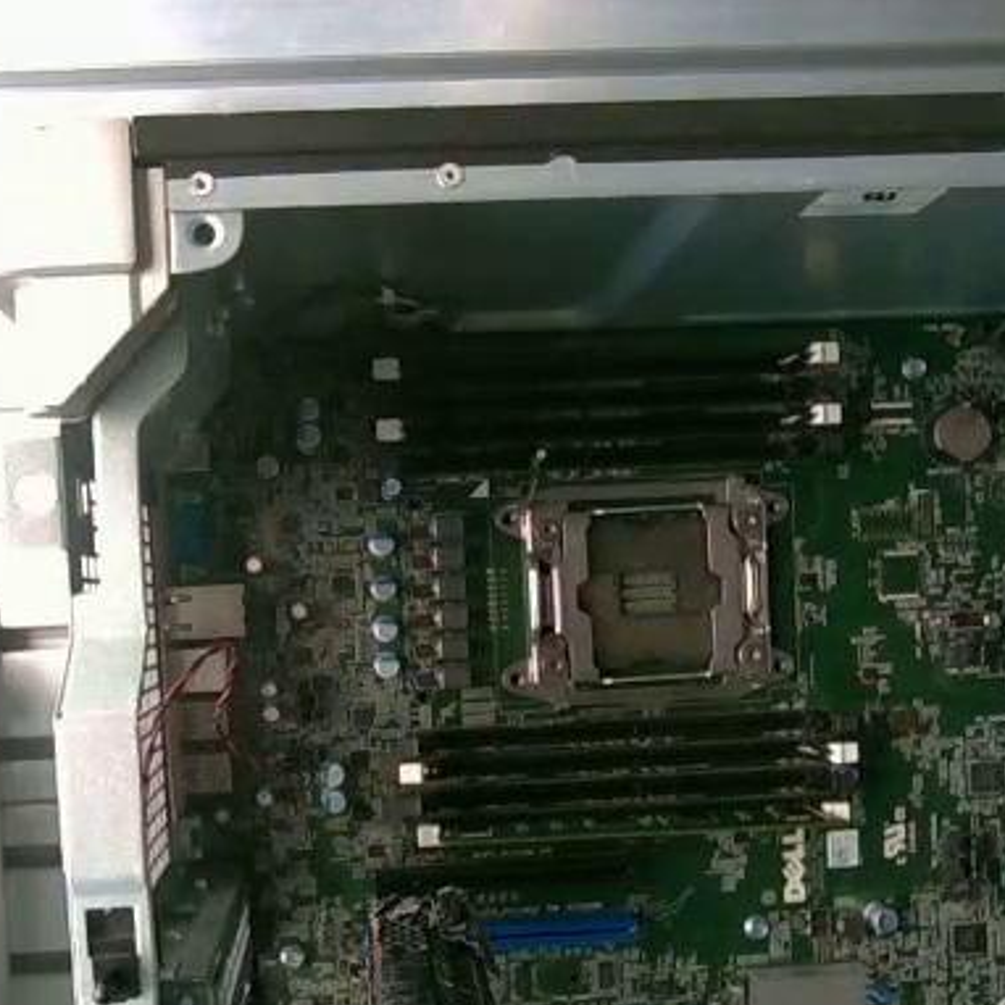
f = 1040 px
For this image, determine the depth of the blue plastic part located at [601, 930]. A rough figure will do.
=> 36cm.
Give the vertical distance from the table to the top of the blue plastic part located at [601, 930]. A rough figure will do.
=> 2cm.
